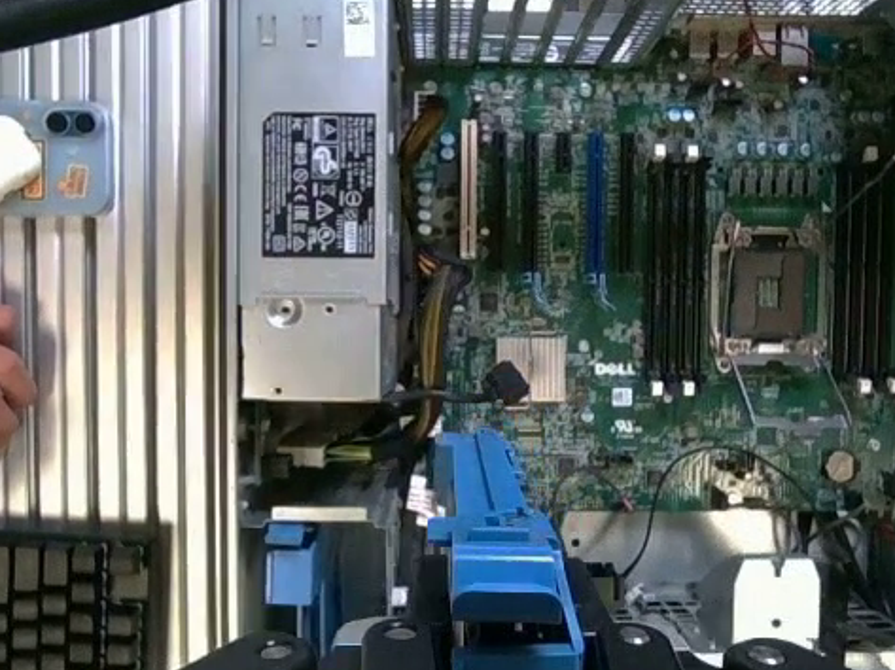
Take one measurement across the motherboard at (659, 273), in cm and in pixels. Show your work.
Real size ≈ 29.5 cm
Edge pixels: (656, 56), (663, 506)
Apparent size = sqrt((663 - 656)^2 + (506 - 56)^2) = 450 px
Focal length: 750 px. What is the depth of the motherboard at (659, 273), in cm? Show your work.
Distance from the camera = focal length * real size / apparent size = 750 * 29.5 / 450 = 49.2 cm
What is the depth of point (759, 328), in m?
0.486
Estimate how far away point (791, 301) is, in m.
0.486
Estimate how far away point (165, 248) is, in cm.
49.9
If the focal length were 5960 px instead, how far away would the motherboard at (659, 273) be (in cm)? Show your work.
Distance from the camera = focal length * real size / apparent size = 5960 * 29.5 / 450 = 390.7 cm
